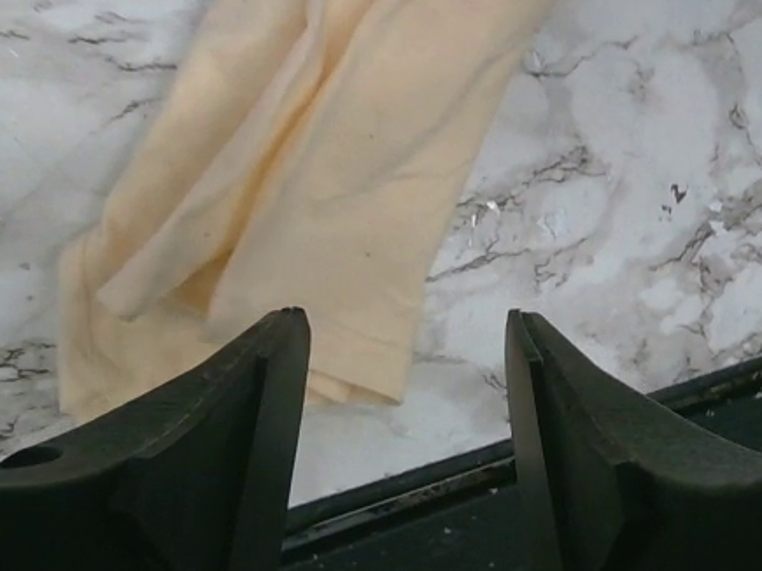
- which way to nudge the arm for the cloth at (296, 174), left or right
Tell me briefly.
- Confirmed: left.
- How far forward, along the gripper's axis, is the cloth from the tips of the jaws? Tell me briefly.
- 66 millimeters.
